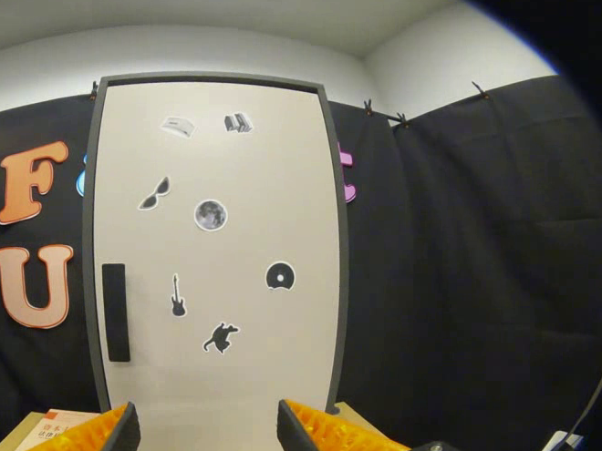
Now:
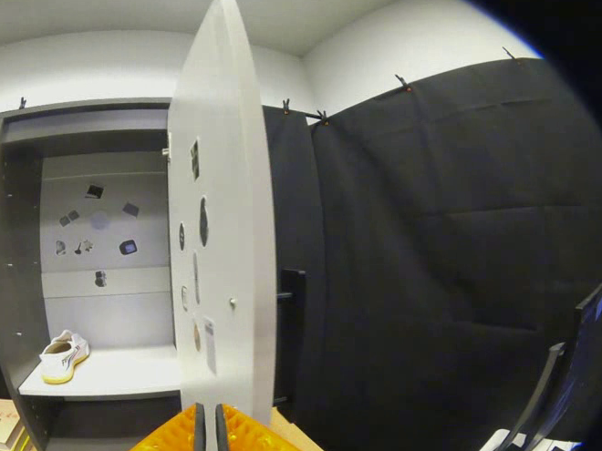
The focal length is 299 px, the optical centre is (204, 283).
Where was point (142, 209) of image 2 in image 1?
hidden
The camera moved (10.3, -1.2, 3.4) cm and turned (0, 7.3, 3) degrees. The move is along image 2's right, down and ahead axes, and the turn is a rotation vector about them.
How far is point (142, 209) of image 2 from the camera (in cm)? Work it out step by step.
Same point in image 1: hidden, so can't triangulate
Depth by eye ≈ 81.3 cm
